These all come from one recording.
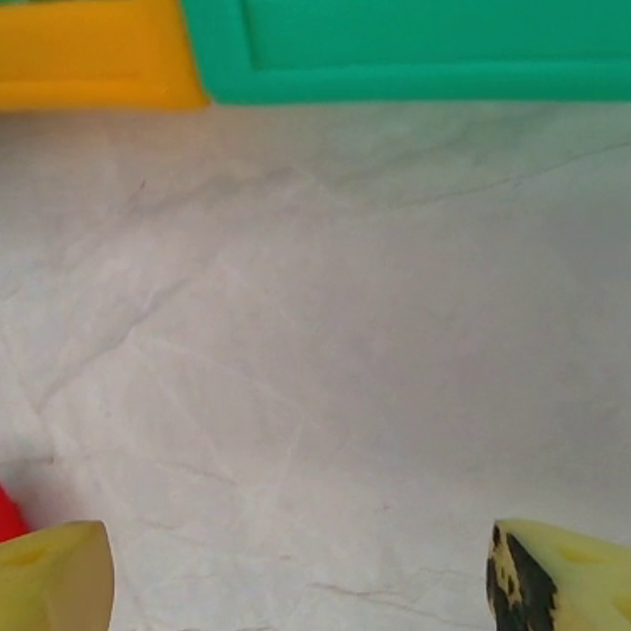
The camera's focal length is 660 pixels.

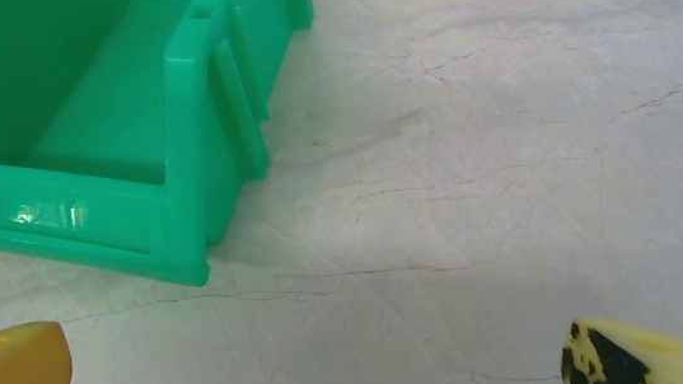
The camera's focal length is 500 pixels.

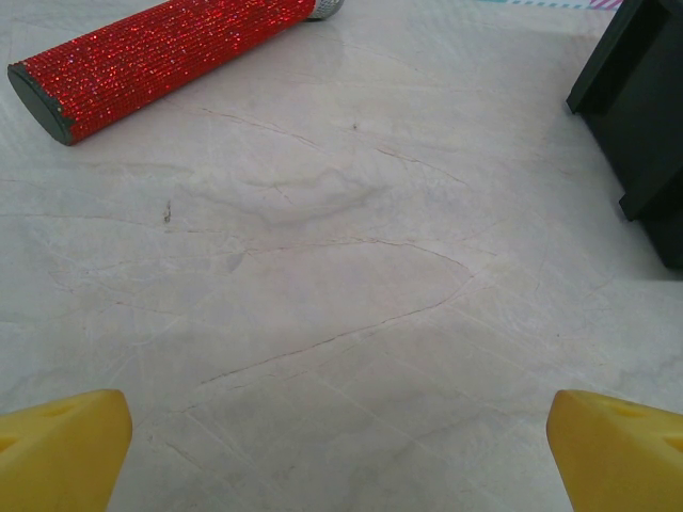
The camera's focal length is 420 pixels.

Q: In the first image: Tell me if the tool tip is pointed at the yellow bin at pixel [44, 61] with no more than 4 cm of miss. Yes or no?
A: No.
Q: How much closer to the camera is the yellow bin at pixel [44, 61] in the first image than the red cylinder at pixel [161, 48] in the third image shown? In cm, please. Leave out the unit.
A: 3.7
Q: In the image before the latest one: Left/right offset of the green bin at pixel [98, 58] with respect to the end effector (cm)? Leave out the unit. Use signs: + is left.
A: +10.9
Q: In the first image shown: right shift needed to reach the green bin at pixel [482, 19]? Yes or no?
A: Yes.
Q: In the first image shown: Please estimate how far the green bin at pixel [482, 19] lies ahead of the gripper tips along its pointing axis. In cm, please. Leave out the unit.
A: 7.7
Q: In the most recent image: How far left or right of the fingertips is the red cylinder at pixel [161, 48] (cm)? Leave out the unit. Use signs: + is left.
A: +9.1
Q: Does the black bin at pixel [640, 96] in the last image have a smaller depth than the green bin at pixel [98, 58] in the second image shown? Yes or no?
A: Yes.
